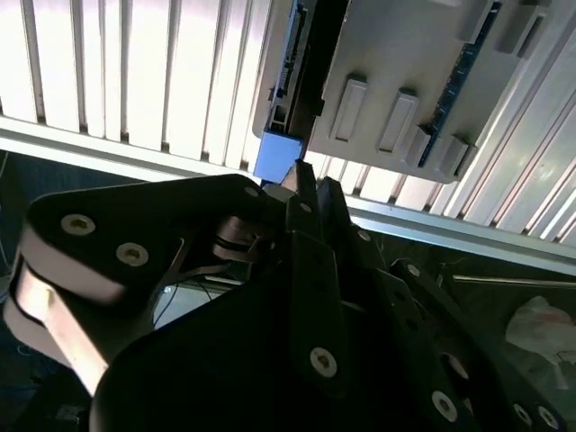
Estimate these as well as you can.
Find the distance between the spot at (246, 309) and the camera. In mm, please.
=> 76 millimeters.
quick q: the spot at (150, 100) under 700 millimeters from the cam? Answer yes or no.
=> Yes.
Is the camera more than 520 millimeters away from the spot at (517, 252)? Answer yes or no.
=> No.
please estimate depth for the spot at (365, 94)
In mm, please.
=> 309 millimeters.
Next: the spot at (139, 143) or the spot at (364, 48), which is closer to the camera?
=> The spot at (364, 48).
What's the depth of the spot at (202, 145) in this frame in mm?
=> 351 millimeters.
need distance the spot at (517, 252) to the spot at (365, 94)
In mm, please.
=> 262 millimeters.
